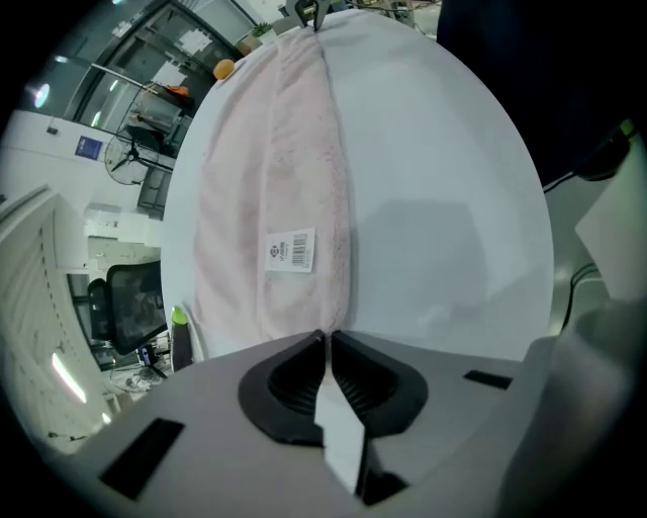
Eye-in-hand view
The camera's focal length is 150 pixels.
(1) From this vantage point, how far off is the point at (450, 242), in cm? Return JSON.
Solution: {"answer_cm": 8.3}
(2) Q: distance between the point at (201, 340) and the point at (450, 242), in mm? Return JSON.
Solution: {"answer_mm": 339}
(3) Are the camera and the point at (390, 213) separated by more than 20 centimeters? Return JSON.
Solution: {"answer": false}
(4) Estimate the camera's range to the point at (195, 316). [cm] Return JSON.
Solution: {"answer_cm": 20.1}
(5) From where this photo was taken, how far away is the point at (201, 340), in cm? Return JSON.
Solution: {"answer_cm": 19.4}
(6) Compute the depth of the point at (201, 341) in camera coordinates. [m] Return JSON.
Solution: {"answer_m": 0.194}
